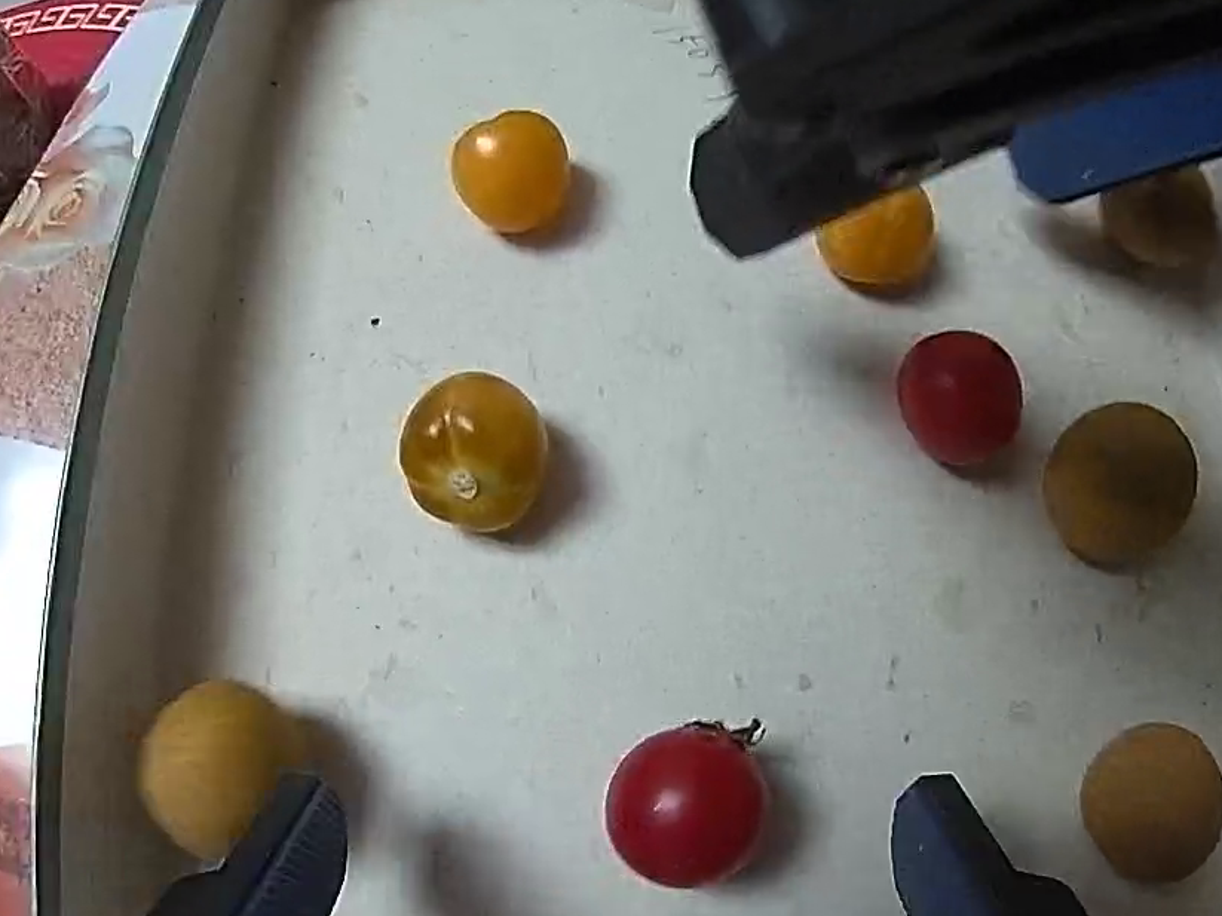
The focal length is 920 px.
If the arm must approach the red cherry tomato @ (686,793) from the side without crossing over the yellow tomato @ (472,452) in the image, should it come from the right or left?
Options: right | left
right
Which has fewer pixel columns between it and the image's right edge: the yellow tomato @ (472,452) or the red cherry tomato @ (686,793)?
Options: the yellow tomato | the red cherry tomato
the red cherry tomato
